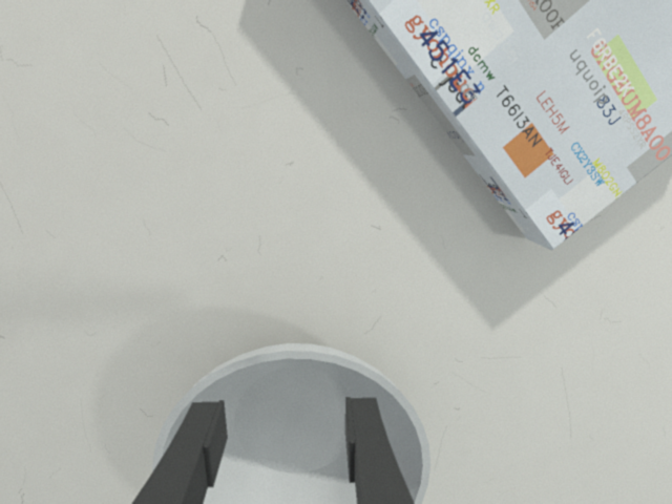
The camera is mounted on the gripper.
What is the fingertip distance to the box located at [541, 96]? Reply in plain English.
The straight-line distance between the gripper tips and the box located at [541, 96] is 13.0 cm.
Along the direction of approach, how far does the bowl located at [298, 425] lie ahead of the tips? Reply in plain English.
Moving straight along its axis, the tool tip reaches the level of the bowl located at [298, 425] after 6.3 cm.
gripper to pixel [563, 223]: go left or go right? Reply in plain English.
Relative to my fingers, pixel [563, 223] is on my right.
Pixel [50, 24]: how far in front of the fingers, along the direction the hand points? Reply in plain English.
The forward distance from the fingertips along the gripper's pointing direction to pixel [50, 24] is 7.2 cm.
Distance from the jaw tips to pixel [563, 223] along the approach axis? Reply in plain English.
For the fingertips to be even with pixel [563, 223], the arm must advance 5.3 cm.
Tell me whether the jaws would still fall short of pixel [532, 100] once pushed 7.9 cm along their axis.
no
